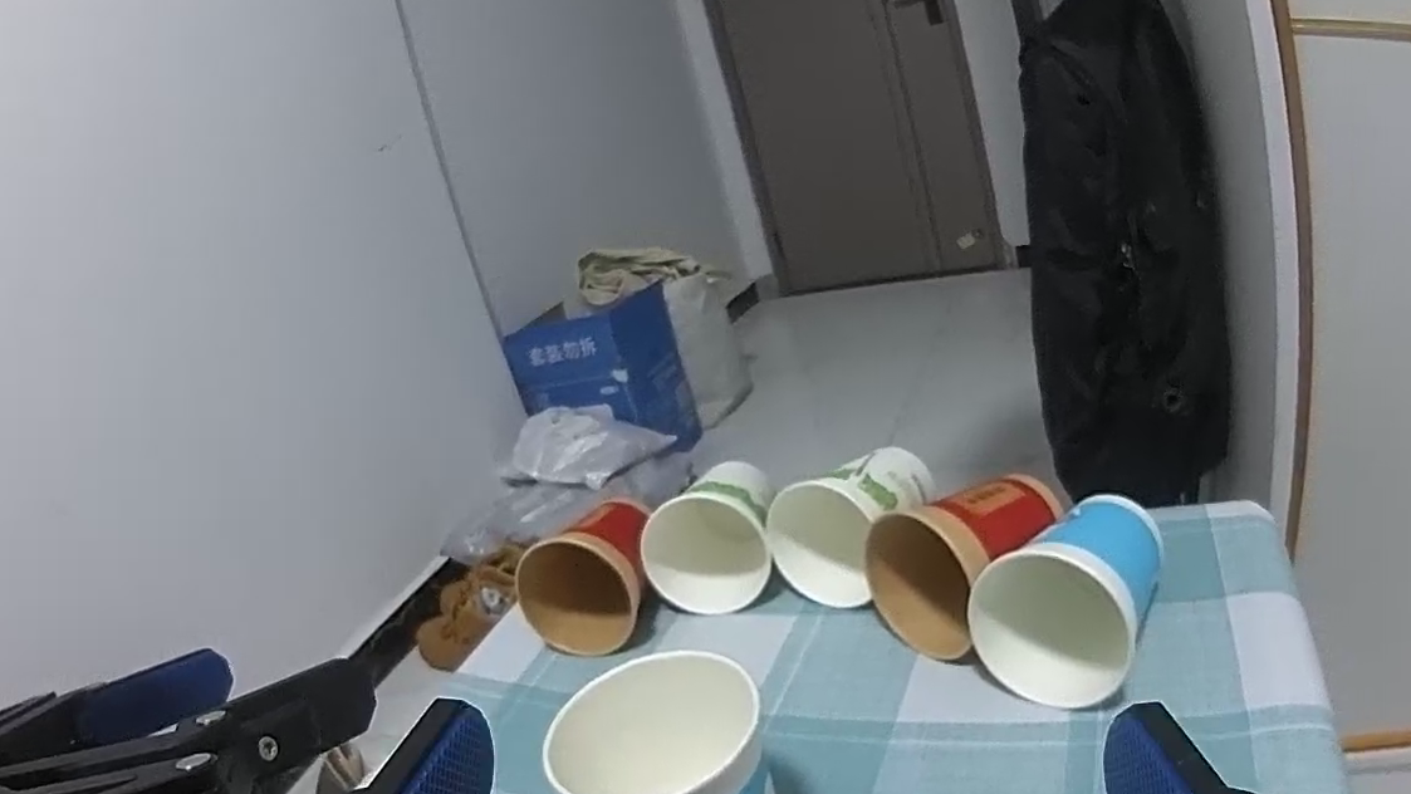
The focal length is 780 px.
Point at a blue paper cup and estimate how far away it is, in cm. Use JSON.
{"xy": [652, 745], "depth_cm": 26.0}
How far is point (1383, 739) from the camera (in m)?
0.514
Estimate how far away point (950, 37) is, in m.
2.226
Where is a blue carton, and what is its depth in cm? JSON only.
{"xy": [617, 359], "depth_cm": 150.5}
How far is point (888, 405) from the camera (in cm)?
175.3
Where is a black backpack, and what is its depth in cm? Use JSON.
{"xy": [1120, 172], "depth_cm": 49.5}
